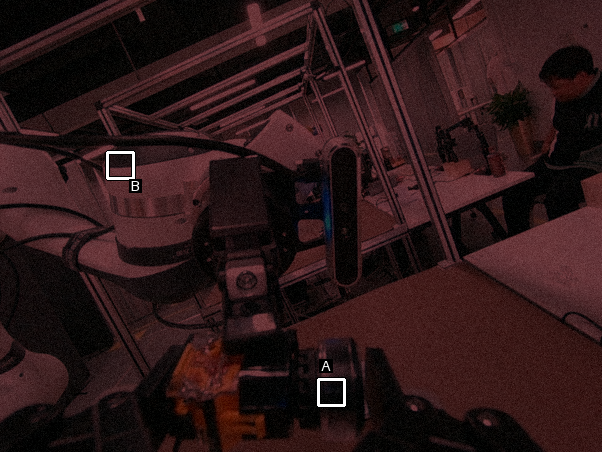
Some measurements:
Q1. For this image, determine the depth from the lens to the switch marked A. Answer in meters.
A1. 0.122

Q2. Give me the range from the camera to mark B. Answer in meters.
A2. 0.254

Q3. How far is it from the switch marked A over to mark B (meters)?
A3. 0.214

